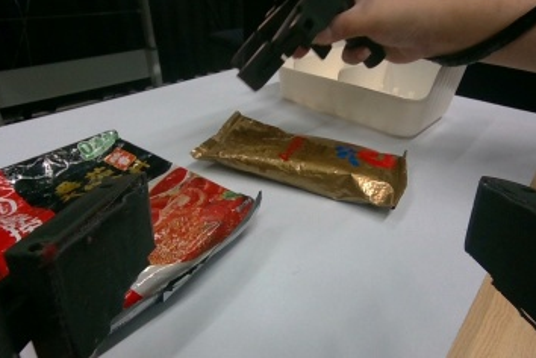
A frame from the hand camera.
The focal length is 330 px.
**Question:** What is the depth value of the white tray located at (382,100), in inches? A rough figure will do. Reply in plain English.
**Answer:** The white tray located at (382,100) appears at a camera distance of 15 inches.

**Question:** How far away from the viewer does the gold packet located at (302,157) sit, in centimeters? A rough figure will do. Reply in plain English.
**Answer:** The camera sees the gold packet located at (302,157) at a depth of 30 centimeters.

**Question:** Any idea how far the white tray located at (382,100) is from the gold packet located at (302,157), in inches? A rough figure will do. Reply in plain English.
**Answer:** The real-world distance between the white tray located at (382,100) and the gold packet located at (302,157) is approximately 6 inches.

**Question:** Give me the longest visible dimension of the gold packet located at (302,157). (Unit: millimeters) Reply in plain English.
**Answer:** At its longest, the gold packet located at (302,157) measures roughly 191 millimeters.

